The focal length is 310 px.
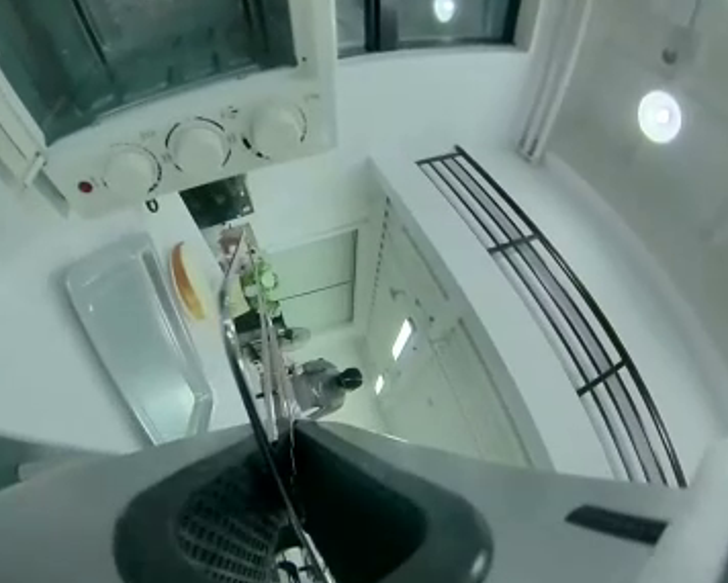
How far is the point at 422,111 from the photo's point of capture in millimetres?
3267

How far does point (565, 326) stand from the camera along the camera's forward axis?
2.767 m

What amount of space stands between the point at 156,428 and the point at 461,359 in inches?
133.87

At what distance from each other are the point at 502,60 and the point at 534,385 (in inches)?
133.81

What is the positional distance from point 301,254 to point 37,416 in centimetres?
442.1

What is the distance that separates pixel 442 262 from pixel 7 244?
116.91 inches

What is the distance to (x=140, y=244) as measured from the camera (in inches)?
13.04

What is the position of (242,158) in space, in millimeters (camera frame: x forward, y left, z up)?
(222, 95, 109)

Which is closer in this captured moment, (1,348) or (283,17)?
(1,348)

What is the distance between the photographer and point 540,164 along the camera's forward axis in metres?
4.016

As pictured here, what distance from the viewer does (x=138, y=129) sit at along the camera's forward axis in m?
0.163

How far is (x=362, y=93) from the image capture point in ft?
9.255

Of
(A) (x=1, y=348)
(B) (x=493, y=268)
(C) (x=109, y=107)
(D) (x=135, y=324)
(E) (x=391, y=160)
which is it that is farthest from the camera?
(E) (x=391, y=160)

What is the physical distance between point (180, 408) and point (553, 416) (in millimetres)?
2637

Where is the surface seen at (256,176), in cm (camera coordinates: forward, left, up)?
(309.0, 113.8, 126.9)

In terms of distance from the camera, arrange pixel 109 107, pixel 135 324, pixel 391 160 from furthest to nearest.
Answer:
1. pixel 391 160
2. pixel 135 324
3. pixel 109 107

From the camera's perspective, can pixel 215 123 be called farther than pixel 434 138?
No

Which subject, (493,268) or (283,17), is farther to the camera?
(493,268)

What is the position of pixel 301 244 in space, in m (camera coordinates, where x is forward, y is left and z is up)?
(4.257, 0.865, 0.668)

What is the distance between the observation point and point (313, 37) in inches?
6.59

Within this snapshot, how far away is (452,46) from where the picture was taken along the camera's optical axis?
2.897 m

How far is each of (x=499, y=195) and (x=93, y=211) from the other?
3977mm

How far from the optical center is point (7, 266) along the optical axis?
11.9cm
